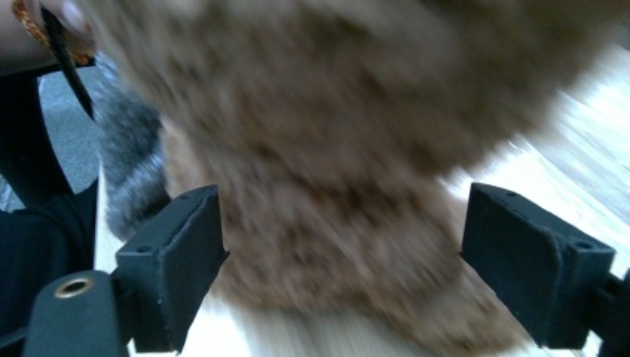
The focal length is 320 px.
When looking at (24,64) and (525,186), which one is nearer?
(525,186)

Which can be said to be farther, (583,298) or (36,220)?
(36,220)

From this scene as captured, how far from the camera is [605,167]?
27.0cm

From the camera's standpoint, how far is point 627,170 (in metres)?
0.268

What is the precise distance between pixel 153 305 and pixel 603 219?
0.301 m

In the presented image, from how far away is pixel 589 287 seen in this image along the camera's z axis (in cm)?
6.3

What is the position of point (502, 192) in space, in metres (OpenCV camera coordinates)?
(0.052, 0.004, 0.089)

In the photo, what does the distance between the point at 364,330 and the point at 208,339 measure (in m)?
0.089

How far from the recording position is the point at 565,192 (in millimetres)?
253

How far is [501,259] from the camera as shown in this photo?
0.269ft

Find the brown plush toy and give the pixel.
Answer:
[335,149]

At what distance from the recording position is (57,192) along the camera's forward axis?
489mm

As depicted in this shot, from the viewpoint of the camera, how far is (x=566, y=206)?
24.4cm

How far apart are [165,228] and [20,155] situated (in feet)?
1.673

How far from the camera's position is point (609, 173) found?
26.6 centimetres

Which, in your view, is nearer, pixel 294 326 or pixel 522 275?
pixel 522 275

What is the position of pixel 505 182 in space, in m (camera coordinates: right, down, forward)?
(0.154, 0.003, 0.259)

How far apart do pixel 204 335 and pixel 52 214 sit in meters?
0.254
